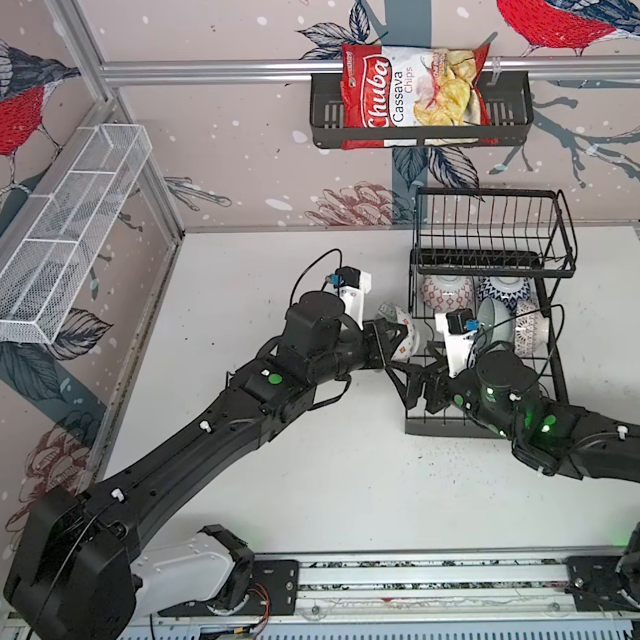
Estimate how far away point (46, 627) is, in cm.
40.5
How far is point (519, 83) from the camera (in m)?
0.94
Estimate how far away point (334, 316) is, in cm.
59.5
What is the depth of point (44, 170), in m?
0.82
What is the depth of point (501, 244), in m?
1.15
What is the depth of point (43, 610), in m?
0.39
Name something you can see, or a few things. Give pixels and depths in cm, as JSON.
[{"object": "aluminium base rail", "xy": [405, 589], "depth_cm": 75.9}, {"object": "red cassava chips bag", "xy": [382, 87], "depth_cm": 88.3}]
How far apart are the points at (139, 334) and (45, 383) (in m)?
0.28
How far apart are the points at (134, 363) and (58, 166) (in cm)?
43.3
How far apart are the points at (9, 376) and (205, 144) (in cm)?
57.7
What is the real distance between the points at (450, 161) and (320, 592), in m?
0.87
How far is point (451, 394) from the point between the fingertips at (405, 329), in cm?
12.9
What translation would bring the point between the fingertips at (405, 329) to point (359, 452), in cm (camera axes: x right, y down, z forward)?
-7.8, 23.1, 11.0
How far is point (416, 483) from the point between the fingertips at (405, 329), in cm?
28.6
